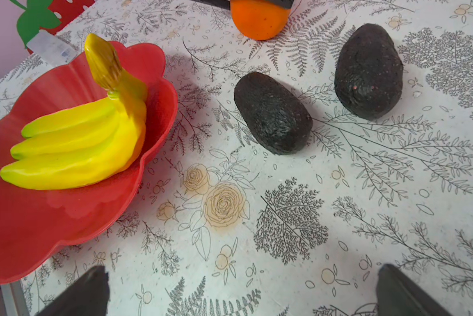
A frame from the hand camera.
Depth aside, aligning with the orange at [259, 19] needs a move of 2 centimetres right and 5 centimetres up.
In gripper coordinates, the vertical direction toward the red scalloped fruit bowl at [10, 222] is down.
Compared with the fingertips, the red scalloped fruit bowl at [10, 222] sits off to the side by 23 centimetres left.
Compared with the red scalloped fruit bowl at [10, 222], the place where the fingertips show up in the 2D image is lower.
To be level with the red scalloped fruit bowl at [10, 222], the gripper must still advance 14 centimetres.
